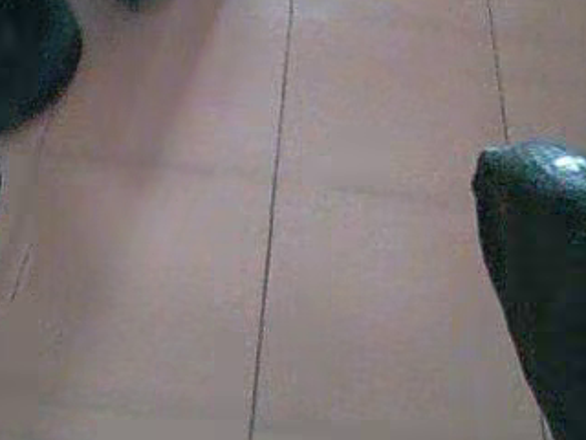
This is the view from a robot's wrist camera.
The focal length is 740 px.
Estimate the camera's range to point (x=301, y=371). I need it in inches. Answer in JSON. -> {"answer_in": 31.8}
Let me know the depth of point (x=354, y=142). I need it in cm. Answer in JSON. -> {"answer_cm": 93.3}
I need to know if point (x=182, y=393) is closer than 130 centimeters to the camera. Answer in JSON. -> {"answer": true}
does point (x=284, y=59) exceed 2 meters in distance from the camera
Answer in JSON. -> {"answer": false}
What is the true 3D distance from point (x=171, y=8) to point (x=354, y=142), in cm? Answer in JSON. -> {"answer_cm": 32.8}
